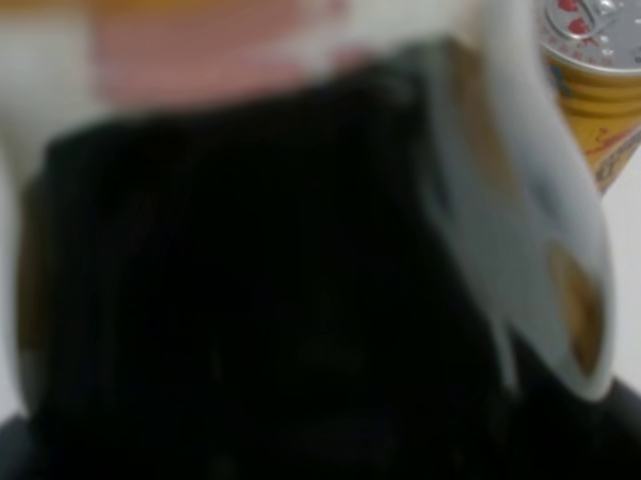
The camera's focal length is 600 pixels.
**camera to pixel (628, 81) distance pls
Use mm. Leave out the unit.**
176

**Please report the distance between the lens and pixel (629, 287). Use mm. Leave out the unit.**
241

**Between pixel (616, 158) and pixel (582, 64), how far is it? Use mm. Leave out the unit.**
55

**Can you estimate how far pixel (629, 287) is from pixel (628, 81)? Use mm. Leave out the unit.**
98

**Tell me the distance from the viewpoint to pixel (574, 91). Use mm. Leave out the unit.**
182

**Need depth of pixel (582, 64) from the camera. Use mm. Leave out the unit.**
176

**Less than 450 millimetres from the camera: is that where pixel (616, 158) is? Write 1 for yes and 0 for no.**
1

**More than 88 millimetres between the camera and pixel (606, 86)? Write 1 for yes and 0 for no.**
1

